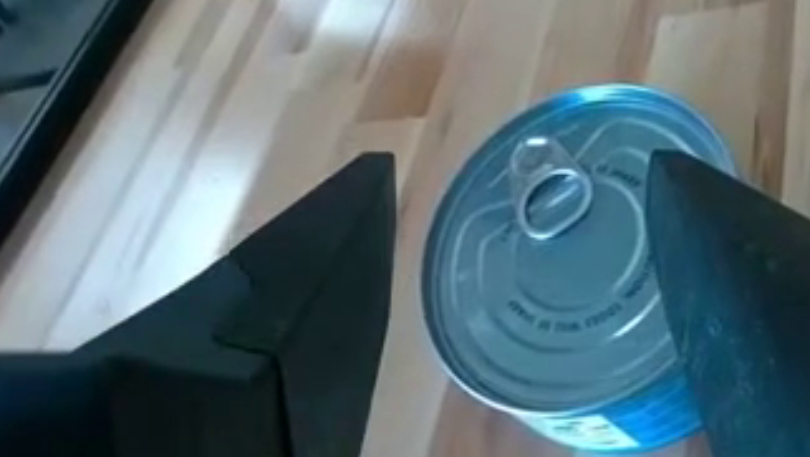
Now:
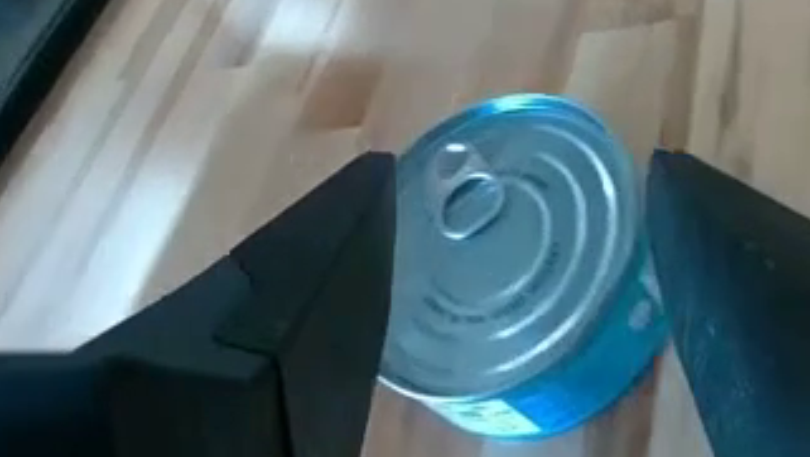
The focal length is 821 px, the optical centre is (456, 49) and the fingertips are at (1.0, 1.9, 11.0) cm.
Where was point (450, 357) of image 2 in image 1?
[540, 367]
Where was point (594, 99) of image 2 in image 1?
[681, 88]
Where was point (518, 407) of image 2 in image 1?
[618, 422]
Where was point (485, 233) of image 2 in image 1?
[573, 233]
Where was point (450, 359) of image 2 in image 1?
[540, 369]
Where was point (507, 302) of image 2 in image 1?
[603, 308]
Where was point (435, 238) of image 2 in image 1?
[518, 238]
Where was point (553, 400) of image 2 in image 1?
[655, 414]
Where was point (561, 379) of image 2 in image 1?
[665, 394]
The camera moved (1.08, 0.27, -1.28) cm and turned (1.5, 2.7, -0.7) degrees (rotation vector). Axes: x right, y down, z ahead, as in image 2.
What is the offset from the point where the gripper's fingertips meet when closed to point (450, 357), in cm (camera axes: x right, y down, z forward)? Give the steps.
In image 1: (540, 367)
Lens distortion: small
With the camera's turn undone = (540, 367) rotated by (-1.5, -2.7, 0.7) degrees = (498, 392)
Shift in x = 498 - 450 = 48 px
Pixels from centre = 498 - 456 = 42 px
Depth = (focal length × move right - pixels from centre × move ahead) / shift = (821 × 1.08 - 42 × (-1.28)) / 48 = (886.68 - (-53.76)) / 48 = 940.44 / 48 = 19.6 cm
Right of the camera = (x - centre x) × depth / focal length = (450 - 456) × 19.6 / 821 = -0.1 cm
Down from the camera = (y - centre y) × depth / focal length = (357 - 49) × 19.6 / 821 = 7.4 cm
Offset = (right, down, depth) - fingertips = (-0.1, 7.4, 19.6) - (1.0, 1.9, 11.0) = (-1.1, 5.5, 8.6) cm
Between the fingers? no
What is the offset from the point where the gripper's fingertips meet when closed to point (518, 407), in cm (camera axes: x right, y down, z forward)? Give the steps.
In image 1: (618, 422)
Lens distortion: small
With the camera's turn undone = (618, 422) rotated by (-1.5, -2.7, 0.7) degrees = (575, 447)
Shift in x = 575 - 518 = 57 px
Pixels from centre = 575 - 456 = 119 px
Depth = (focal length × move right - pixels from centre × move ahead) / shift = (821 × 1.08 - 119 × (-1.28)) / 57 = (886.68 - (-152.32)) / 57 = 1039 / 57 = 18.2 cm
Right of the camera = (x - centre x) × depth / focal length = (518 - 456) × 18.2 / 821 = 1.4 cm
Down from the camera = (y - centre y) × depth / focal length = (407 - 49) × 18.2 / 821 = 7.9 cm
Offset = (right, down, depth) - fingertips = (1.4, 7.9, 18.2) - (1.0, 1.9, 11.0) = (0.4, 6.0, 7.2) cm
Between the fingers? no
